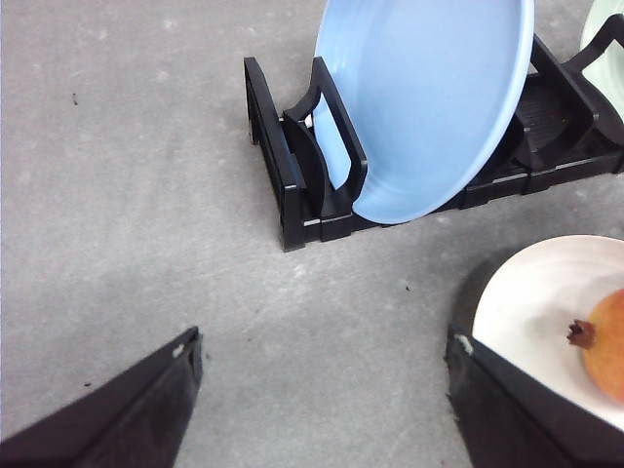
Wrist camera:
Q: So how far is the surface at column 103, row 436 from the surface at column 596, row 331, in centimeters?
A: 30.3 cm
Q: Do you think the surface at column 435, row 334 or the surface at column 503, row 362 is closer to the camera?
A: The surface at column 503, row 362
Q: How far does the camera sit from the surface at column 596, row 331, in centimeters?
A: 28.9 cm
